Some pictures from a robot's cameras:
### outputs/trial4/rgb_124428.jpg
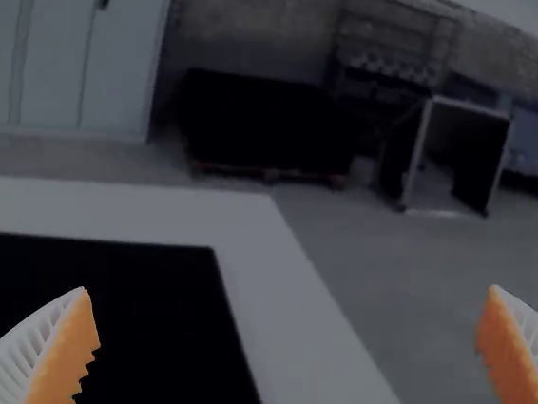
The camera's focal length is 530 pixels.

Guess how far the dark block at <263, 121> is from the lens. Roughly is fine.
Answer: 3.2m
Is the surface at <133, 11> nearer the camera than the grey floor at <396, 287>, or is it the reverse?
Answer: the grey floor at <396, 287>
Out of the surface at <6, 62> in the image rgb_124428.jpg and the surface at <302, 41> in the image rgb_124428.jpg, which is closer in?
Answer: the surface at <6, 62> in the image rgb_124428.jpg
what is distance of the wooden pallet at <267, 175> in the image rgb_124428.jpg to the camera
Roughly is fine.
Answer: 3.2m
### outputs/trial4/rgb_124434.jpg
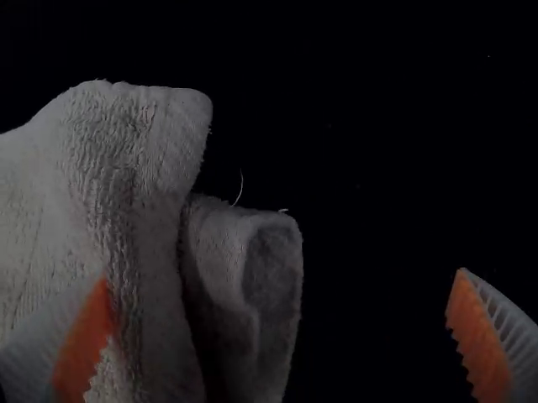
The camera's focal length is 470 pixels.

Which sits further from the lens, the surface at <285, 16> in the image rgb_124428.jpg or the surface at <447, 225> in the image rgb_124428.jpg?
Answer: the surface at <285, 16> in the image rgb_124428.jpg
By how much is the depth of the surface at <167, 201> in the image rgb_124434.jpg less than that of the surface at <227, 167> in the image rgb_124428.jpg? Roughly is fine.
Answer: 3.1m
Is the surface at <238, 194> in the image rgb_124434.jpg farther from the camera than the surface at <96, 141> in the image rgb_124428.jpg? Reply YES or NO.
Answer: NO
